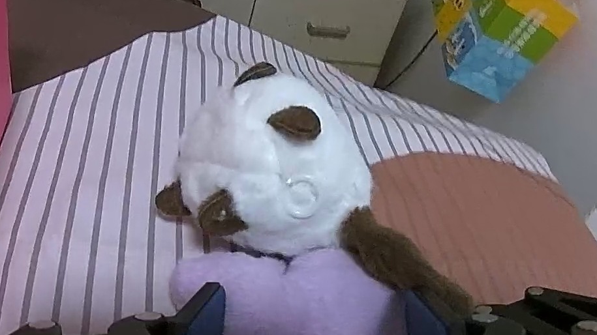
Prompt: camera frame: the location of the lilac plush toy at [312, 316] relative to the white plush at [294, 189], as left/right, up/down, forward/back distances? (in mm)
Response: 6 to the right, 40 down and 17 back

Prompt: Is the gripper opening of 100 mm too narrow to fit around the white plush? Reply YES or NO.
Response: NO

